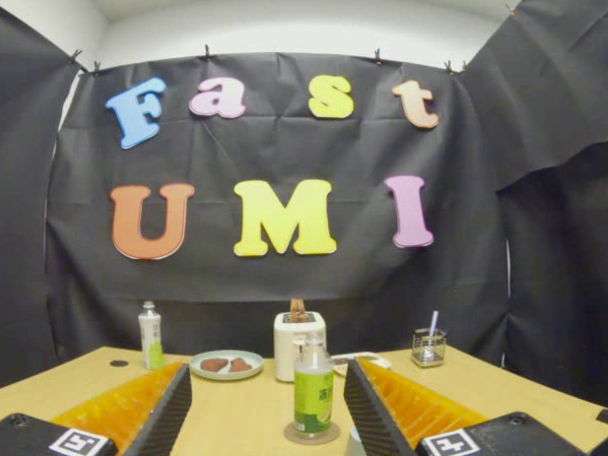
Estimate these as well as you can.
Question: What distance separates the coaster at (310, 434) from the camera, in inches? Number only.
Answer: 15.3

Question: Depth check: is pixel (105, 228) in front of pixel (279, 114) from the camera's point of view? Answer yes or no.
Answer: Yes

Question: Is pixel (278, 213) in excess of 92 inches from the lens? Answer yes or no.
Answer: No

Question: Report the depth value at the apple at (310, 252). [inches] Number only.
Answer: No apple in this image

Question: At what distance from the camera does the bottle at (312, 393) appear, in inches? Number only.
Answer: 15.8

